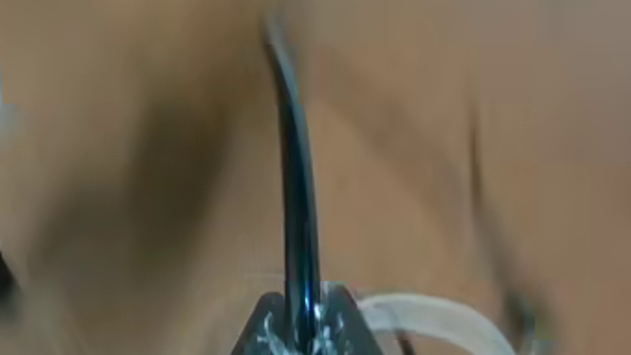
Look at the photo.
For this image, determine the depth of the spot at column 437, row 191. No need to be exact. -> 37 cm
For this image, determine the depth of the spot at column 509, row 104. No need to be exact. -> 39 cm
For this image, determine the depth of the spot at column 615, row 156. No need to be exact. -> 36 cm
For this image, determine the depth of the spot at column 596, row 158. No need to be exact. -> 36 cm
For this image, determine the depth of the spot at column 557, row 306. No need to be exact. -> 33 cm
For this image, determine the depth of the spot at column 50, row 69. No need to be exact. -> 49 cm
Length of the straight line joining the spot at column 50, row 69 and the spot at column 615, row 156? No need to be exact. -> 43 cm
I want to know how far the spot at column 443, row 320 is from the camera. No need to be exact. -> 34 cm
